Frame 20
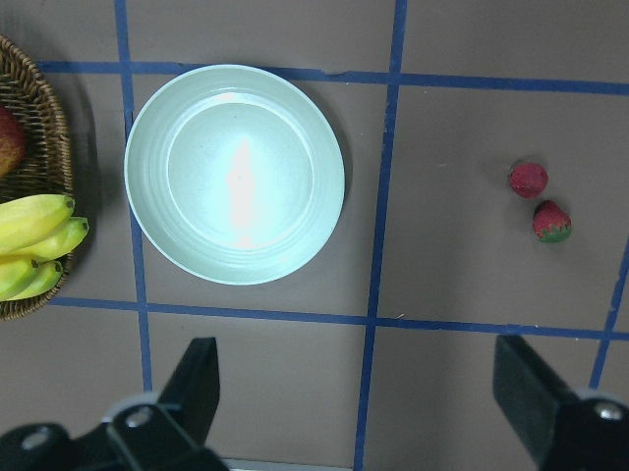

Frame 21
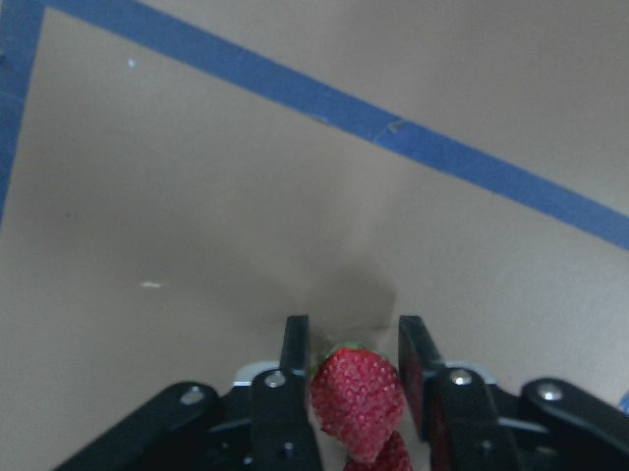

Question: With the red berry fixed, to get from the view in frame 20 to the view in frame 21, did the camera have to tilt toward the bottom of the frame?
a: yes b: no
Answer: b: no

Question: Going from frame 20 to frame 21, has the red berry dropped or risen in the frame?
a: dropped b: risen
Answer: a: dropped

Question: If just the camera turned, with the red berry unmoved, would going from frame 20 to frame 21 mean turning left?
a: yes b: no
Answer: b: no

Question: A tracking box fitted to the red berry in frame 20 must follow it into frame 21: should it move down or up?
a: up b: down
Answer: b: down

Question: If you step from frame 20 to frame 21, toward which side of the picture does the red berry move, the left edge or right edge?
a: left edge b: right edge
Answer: a: left edge

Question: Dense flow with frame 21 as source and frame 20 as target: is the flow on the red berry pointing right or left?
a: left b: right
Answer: b: right

